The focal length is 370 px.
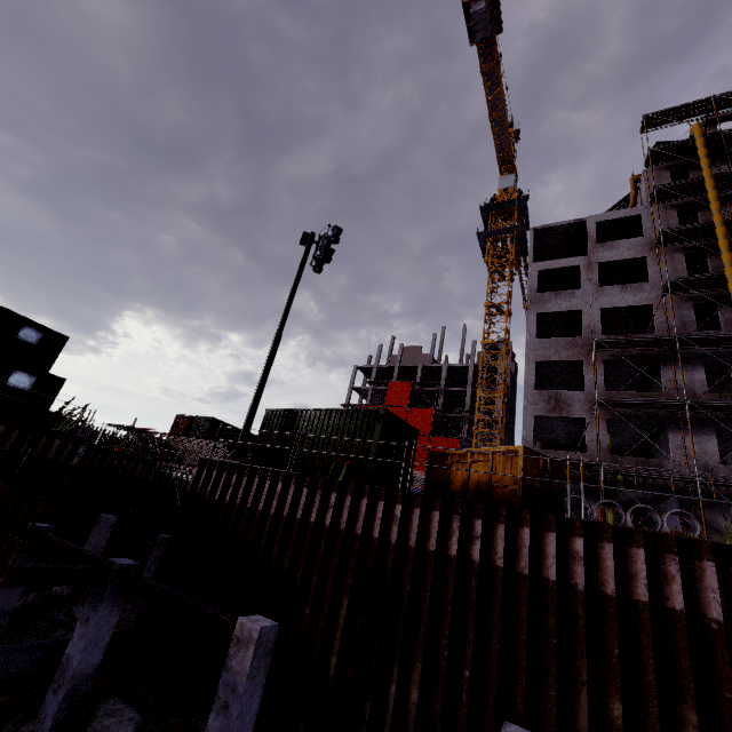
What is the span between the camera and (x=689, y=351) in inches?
858

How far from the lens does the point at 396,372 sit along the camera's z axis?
5944 cm

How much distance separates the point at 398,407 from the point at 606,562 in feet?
154

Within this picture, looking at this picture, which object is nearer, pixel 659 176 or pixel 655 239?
pixel 655 239

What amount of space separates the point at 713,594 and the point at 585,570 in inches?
74.9

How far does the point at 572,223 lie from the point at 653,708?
1238 inches

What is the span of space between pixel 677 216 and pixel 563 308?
9.93 meters

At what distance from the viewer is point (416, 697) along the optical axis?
24.6 feet

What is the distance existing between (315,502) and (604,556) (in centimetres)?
704

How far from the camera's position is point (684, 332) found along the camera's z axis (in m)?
22.4

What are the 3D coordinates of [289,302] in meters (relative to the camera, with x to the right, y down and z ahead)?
(-3.42, -2.85, 16.44)

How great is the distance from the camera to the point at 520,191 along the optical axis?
45625 millimetres

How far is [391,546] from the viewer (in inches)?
356

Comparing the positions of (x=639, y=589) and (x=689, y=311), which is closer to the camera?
(x=639, y=589)

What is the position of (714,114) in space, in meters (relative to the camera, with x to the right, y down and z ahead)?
(26.35, -18.99, 27.69)

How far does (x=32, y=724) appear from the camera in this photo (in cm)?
897

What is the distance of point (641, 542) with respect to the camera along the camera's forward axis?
7027 mm

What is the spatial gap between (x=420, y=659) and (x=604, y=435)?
19318 mm

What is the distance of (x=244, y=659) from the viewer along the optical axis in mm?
6957

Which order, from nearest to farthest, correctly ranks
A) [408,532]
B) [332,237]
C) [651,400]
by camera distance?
[408,532] → [332,237] → [651,400]

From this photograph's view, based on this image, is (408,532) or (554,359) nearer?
(408,532)

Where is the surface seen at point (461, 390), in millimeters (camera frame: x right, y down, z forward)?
(13968, 3597, 53531)

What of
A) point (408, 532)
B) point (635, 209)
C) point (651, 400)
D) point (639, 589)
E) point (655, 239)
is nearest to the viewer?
point (639, 589)
